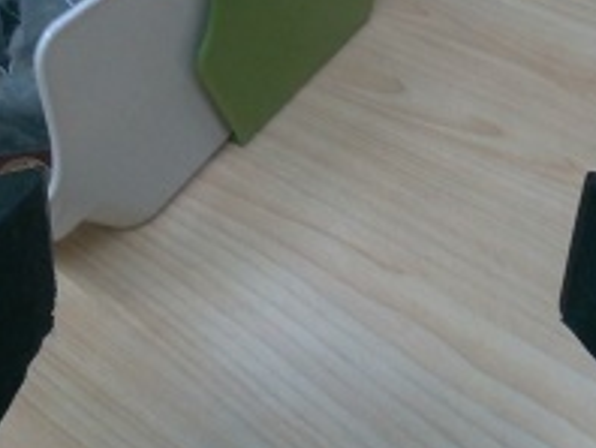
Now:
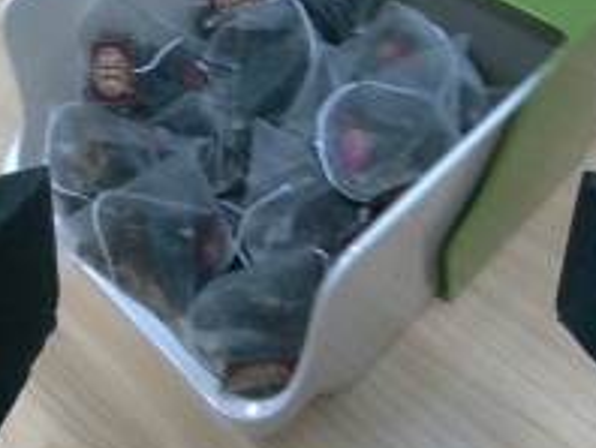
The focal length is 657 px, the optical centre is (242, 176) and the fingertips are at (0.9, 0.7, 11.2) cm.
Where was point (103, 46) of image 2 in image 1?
out of view
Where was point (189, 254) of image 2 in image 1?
out of view
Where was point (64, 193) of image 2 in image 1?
out of view
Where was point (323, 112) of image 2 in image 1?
out of view
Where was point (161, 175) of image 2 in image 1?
out of view
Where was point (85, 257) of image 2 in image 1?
out of view
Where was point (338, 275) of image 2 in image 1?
[45, 43]
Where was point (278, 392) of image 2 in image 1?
[48, 192]
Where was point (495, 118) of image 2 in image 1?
out of view
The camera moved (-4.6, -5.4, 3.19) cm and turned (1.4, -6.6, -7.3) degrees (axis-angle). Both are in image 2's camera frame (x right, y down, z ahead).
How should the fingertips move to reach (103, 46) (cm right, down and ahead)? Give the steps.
Match in image 1: out of view, so can't triangulate
Estimated depth ≈ 21.6 cm
Right of the camera = (x - centre x) × depth / focal length = (103 - 242) × 21.6 / 657 = -4.6 cm
Down from the camera = (y - centre y) × depth / focal length = (46 - 176) × 21.6 / 657 = -4.3 cm
From the fingertips = (right, down, depth) - fingertips = (-4.6, -4.3, 21.6) - (0.9, 0.7, 11.2) = (-5.5, -5.0, 10.4) cm
If I closed now, would that point be between the fingertips? no
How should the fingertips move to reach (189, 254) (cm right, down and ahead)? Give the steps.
Match in image 1: out of view, so can't triangulate
Estimated depth ≈ 17.4 cm
Right of the camera = (x - centre x) × depth / focal length = (189 - 242) × 17.4 / 657 = -1.4 cm
Down from the camera = (y - centre y) × depth / focal length = (254 - 176) × 17.4 / 657 = 2.1 cm
From the fingertips = (right, down, depth) - fingertips = (-1.4, 2.1, 17.4) - (0.9, 0.7, 11.2) = (-2.3, 1.4, 6.2) cm
If I closed now, would that point be between the fingertips? no
